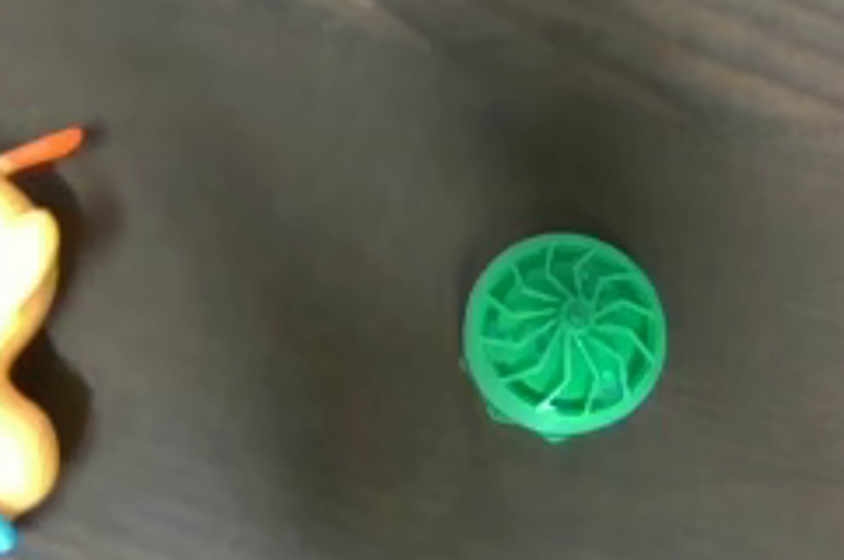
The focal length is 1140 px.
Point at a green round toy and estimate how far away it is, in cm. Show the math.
Position in the image: (565, 309)
Edges: (563, 236), (563, 439)
Apparent span = 439 - 236 = 203 px
Physical span ≈ 5.2 cm
Distance from the camera = focal length * physical span / apparent span = 1140 * 5.2 / 203 = 29.2 cm
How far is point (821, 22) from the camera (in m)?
0.346
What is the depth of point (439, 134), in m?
0.326
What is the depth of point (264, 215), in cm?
31.6
